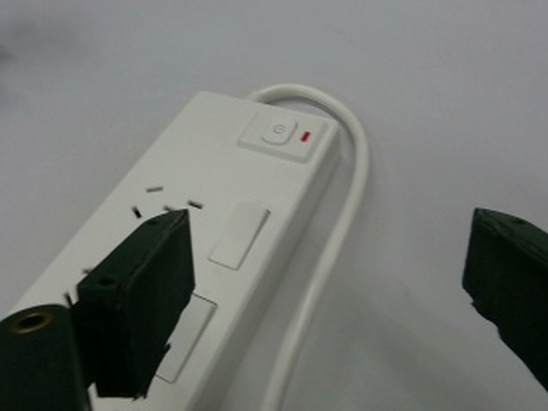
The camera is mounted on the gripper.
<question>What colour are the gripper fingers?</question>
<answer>The gripper fingers are black.</answer>
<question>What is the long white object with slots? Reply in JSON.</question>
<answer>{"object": "power strip"}</answer>
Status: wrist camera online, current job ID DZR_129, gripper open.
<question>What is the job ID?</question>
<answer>DZR_129</answer>
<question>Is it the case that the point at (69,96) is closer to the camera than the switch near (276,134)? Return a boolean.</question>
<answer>False</answer>
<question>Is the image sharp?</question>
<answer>No, it's slightly soft and grainy</answer>
